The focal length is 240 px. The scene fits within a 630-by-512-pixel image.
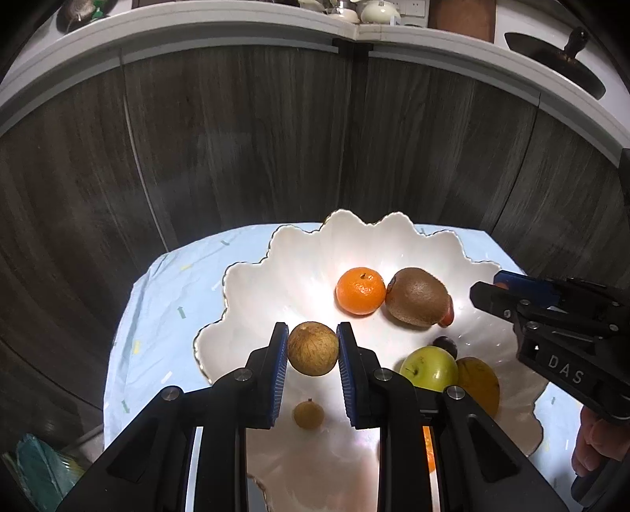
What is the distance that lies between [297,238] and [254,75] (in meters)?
0.29

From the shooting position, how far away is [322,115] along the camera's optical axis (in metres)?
0.43

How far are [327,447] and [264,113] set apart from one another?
44.4 cm

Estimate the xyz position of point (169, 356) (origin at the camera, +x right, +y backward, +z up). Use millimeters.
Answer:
(-131, -186, -82)

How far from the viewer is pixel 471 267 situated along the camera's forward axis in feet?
0.71

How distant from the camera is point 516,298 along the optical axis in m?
0.10

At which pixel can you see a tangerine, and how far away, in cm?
[360, 290], 20.9 cm

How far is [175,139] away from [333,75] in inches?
13.14

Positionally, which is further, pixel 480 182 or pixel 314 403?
pixel 480 182

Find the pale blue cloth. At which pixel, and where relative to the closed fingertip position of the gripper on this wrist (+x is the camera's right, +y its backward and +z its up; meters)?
[157,314], offset (-0.162, -0.083, -0.014)

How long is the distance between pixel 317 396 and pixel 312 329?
9.9cm

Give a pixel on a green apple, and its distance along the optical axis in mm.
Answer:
(430, 370), 146 mm

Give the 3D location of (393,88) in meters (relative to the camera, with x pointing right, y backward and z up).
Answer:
(0.160, -0.357, 0.352)

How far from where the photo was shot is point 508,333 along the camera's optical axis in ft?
0.56

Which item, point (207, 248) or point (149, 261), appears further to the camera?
point (149, 261)

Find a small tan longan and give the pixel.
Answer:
(309, 413)

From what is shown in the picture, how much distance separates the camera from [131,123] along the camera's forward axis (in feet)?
0.66

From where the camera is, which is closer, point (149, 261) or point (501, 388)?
point (501, 388)

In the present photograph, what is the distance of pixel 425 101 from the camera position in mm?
331

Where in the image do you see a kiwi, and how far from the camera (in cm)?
(417, 295), 19.1 cm

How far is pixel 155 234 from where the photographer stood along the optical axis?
31.8cm

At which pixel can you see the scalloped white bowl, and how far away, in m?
(252, 275), 0.189 m

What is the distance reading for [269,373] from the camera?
7.8cm
